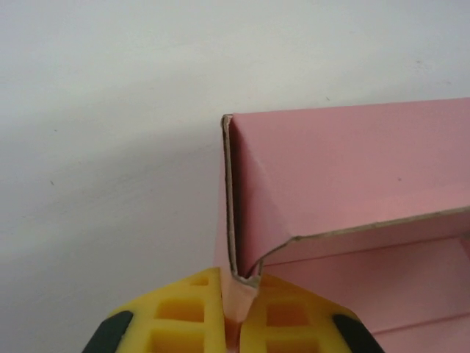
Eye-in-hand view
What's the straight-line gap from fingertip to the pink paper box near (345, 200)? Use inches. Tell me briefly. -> Roughly 1.9 inches.
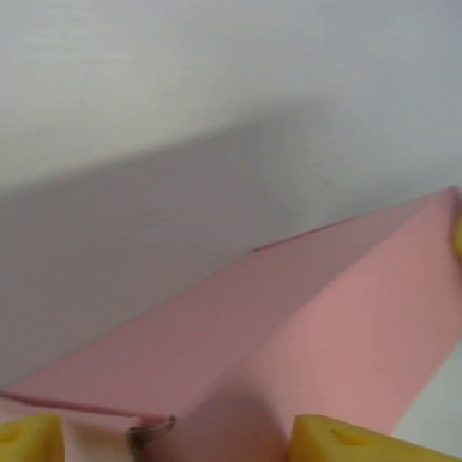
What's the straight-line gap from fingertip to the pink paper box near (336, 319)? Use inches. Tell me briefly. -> Roughly 2.0 inches.
